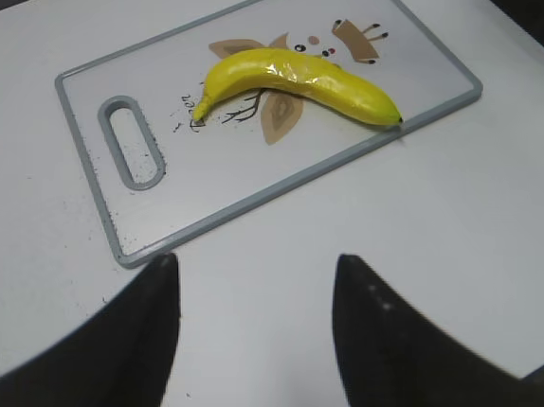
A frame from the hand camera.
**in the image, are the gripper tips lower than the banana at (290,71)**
yes

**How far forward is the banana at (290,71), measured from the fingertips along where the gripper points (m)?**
0.310 metres

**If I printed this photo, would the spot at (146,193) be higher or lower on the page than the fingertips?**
higher

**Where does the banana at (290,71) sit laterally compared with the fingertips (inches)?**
1.3 inches to the right

